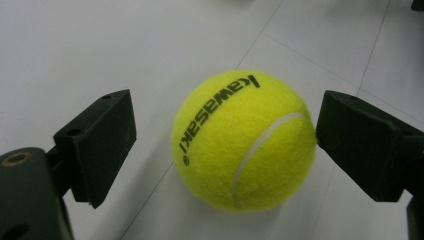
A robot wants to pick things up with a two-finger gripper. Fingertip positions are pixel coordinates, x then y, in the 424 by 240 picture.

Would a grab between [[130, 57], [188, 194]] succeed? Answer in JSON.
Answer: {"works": false, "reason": "slips"}

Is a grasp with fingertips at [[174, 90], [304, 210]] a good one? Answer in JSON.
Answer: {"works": true}

